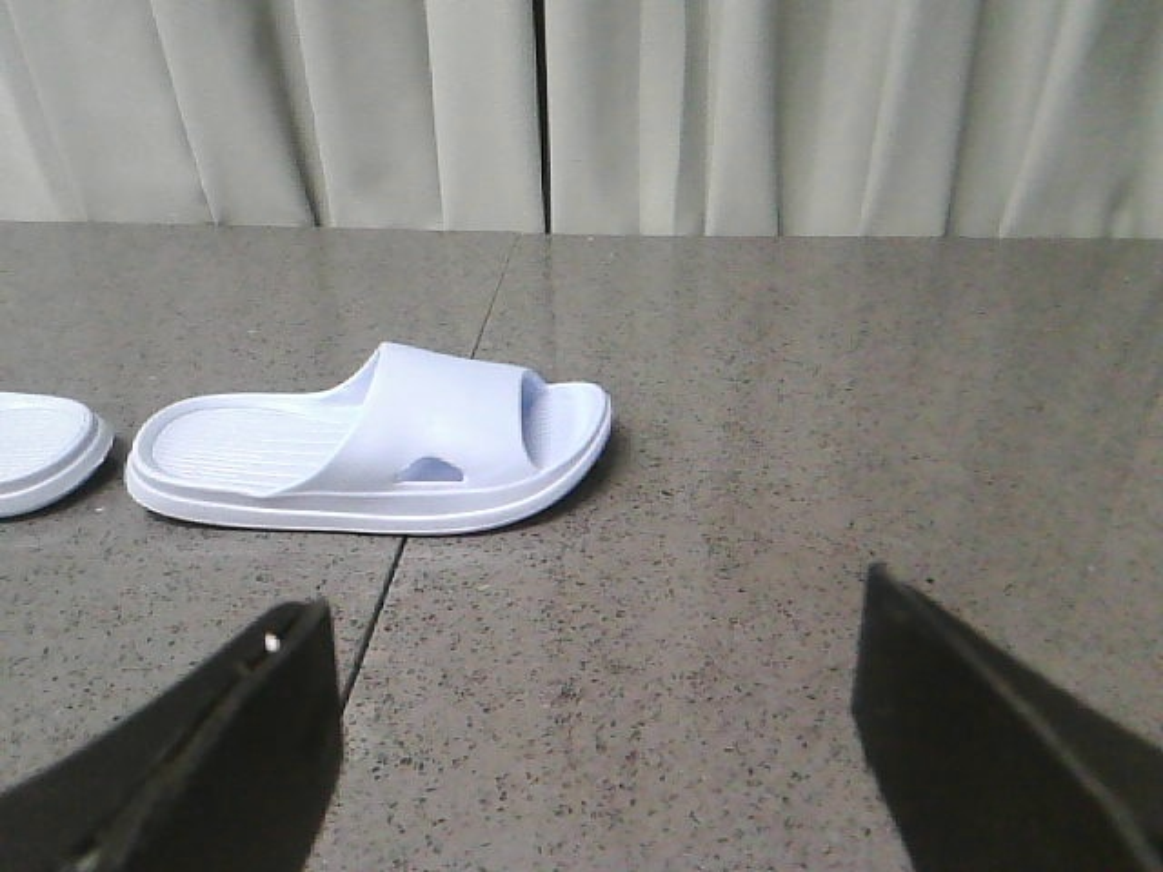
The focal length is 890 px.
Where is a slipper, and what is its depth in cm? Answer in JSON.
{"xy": [433, 444], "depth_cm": 41.7}
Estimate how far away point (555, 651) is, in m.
0.362
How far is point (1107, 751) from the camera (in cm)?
7.5
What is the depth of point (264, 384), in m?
0.546
